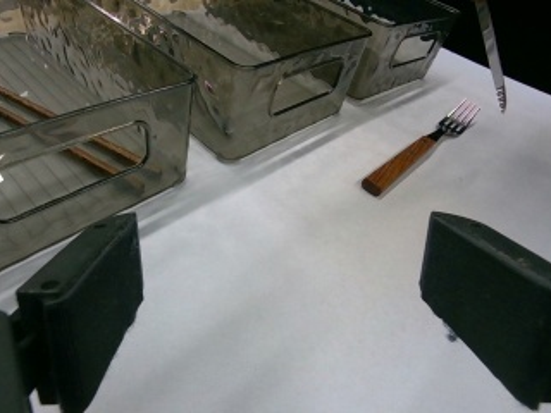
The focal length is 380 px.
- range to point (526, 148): 39.1 centimetres.
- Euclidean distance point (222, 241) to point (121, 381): 9.3 centimetres.
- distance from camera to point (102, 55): 26.1 centimetres.
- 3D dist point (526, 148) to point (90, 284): 43.8 centimetres.
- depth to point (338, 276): 22.6 centimetres.
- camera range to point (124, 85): 25.7 centimetres.
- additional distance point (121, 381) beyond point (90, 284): 9.0 centimetres.
